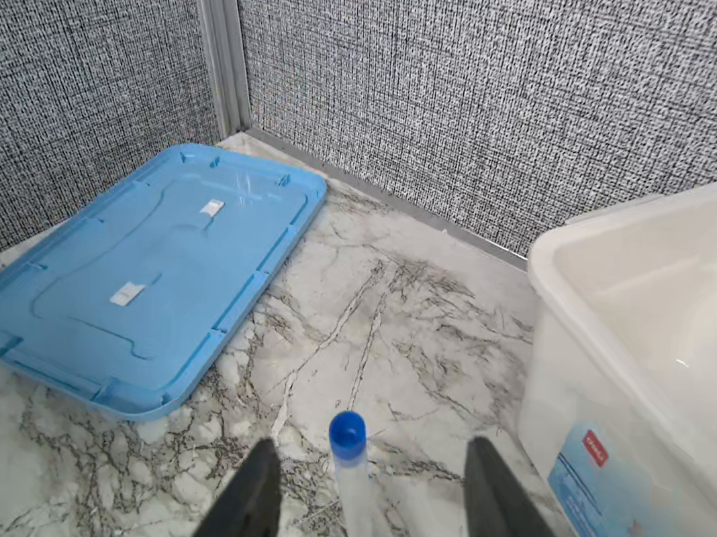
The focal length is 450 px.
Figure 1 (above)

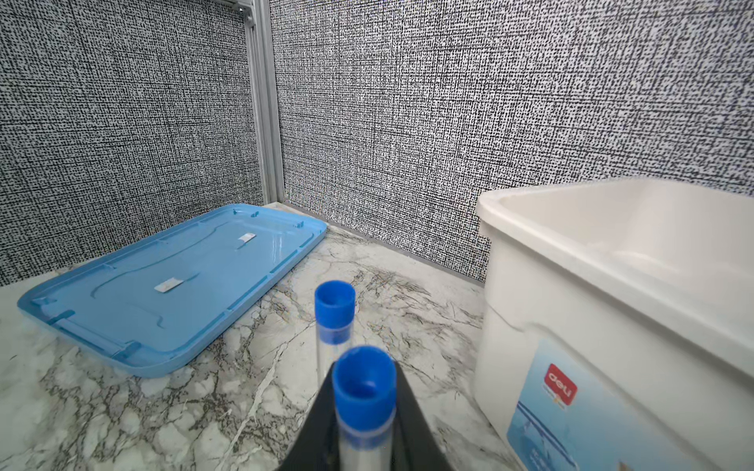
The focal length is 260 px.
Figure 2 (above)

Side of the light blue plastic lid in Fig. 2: left.
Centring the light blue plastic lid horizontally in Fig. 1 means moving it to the right.
